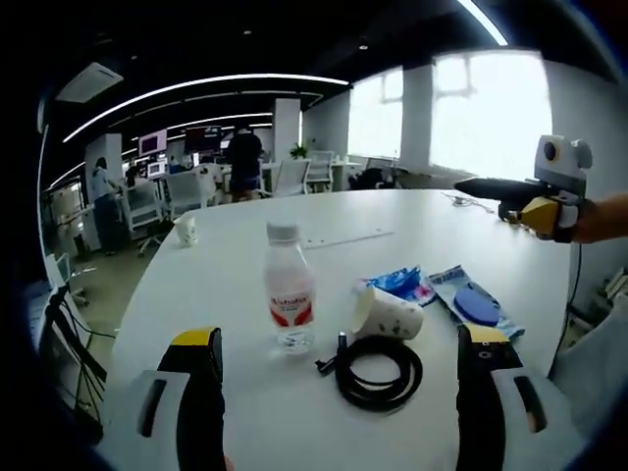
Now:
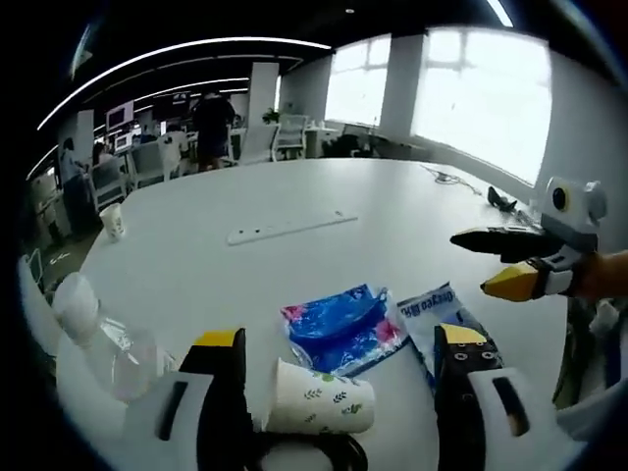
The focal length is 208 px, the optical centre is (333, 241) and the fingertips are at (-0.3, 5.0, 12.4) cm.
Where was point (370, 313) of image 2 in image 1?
[410, 279]
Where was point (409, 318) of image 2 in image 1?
[436, 285]
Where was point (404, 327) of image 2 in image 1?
[433, 289]
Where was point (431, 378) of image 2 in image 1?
[454, 316]
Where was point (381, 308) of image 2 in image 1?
[416, 278]
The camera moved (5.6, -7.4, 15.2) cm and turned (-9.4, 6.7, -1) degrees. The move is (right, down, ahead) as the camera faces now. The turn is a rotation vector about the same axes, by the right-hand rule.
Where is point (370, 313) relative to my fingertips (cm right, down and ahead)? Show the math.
Same point in image 1: (410, 279)
Lens distortion: small
Without the rotation = (410, 279) rotated by (9.4, -6.7, 1) degrees = (382, 245)
Parallax in y = 245 - 313 = -68 px
Pixels from centre = 245 - 241 = 4 px
Depth = (focal length · move down - pixels from centre · move ahead) / parallax = (208 · (-7.4) - 4 · 15.2) / (-68) = (-1539.2 - 60.8) / (-68) = -1600 / (-68) = 23.5 cm
Right of the camera ≈ 4.4 cm
Down from the camera ≈ 8.5 cm
Offset = (right, down, depth) - fingertips = (4.4, 8.5, 23.5) - (-0.3, 5.0, 12.4) = (4.7, 3.5, 11.1) cm
Would the fingertips close on that exact spot? no
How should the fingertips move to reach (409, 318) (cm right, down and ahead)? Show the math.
Same point in image 1: (436, 285)
Lens distortion: small
Without the rotation = (436, 285) rotated by (9.4, -6.7, 1) degrees = (405, 250)
Parallax in y = 250 - 318 = -68 px
Pixels from centre = 250 - 241 = 9 px
Depth = (focal length · move down - pixels from centre · move ahead) / parallax = (208 · (-7.4) - 9 · 15.2) / (-68) = (-1539.2 - 136.8) / (-68) = -1676 / (-68) = 24.6 cm
Right of the camera ≈ 10.0 cm
Down from the camera ≈ 10.0 cm
Offset = (right, down, depth) - fingertips = (10.0, 10.0, 24.6) - (-0.3, 5.0, 12.4) = (10.3, 5.0, 12.2) cm
Would the fingertips close on that exact spot? no
